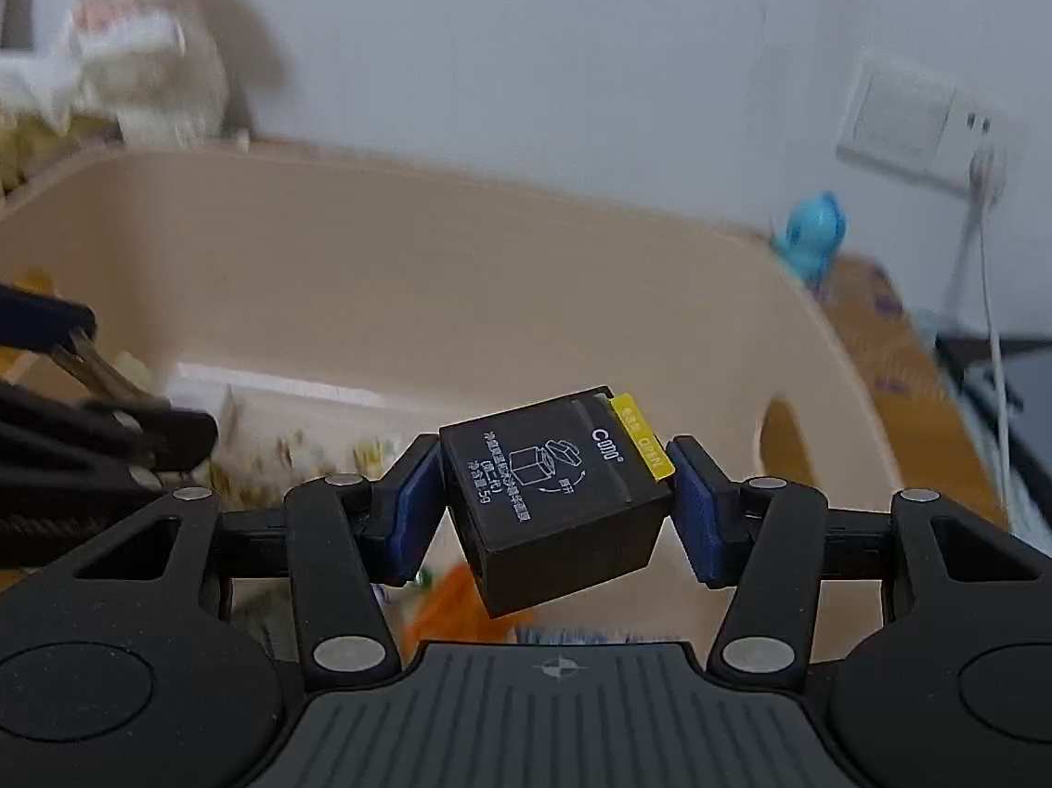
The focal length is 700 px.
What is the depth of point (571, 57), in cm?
53.0
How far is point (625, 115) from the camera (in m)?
0.552
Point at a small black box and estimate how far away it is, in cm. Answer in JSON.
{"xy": [557, 498], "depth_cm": 11.9}
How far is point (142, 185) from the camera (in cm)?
26.3
